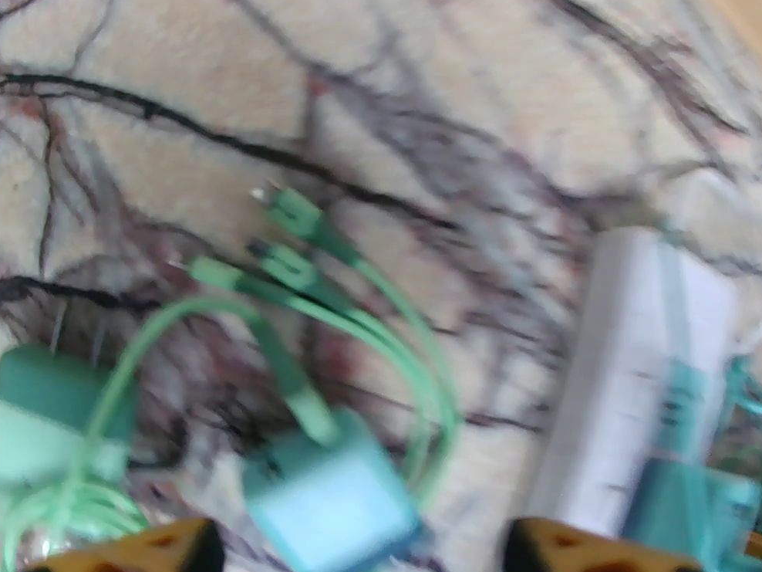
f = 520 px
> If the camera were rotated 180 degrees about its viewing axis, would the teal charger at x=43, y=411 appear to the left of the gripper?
no
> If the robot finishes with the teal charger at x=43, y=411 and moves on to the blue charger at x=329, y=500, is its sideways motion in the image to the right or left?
right
